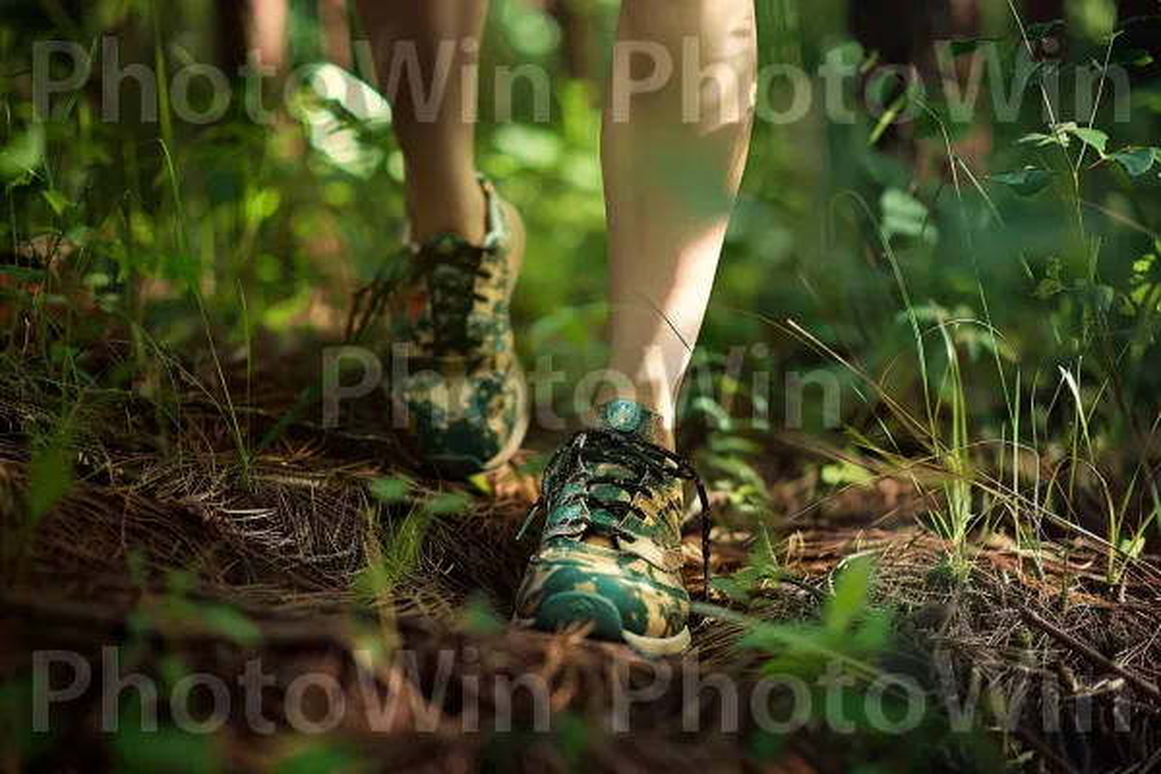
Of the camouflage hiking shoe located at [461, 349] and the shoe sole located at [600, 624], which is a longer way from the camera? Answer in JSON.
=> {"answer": "camouflage hiking shoe"}
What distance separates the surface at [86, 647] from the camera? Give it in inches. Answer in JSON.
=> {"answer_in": 30.8}
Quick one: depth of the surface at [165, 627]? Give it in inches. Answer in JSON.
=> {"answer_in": 30.9}
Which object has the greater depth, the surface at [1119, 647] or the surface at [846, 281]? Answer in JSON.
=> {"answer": "surface at [846, 281]"}
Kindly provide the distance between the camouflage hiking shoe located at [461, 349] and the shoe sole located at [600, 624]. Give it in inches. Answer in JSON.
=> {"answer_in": 14.4}
